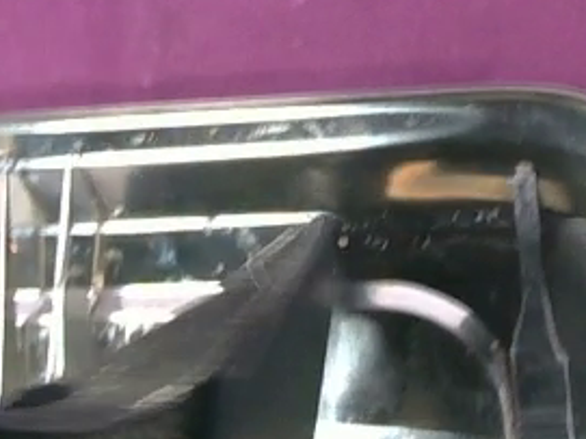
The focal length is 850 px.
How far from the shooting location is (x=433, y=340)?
153 millimetres

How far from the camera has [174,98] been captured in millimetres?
157

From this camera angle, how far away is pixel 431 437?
0.157 metres

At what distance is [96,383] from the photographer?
8.4cm

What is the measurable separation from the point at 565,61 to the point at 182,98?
68mm

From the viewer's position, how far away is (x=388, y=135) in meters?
0.147

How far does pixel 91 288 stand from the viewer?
0.551 feet

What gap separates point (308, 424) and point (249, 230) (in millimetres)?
51

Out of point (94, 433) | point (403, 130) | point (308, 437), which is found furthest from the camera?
point (403, 130)

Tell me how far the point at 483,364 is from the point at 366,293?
0.080 ft

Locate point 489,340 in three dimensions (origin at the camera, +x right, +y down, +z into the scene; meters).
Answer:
(0.035, 0.022, 0.150)

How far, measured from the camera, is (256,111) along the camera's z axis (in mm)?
153

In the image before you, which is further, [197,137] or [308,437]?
[197,137]

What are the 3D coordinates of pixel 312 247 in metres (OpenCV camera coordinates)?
(0.003, 0.004, 0.127)

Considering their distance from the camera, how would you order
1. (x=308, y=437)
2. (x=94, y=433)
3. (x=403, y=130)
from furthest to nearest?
(x=403, y=130) > (x=308, y=437) > (x=94, y=433)

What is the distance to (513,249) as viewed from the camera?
146 millimetres

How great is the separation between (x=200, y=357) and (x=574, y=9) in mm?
87

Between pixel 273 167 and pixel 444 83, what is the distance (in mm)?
34

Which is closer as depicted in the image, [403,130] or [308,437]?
[308,437]

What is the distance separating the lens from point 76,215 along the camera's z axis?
0.166 meters

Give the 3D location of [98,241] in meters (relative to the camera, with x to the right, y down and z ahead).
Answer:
(-0.035, 0.004, 0.166)

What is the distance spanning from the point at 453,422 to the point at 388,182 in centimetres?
4.5
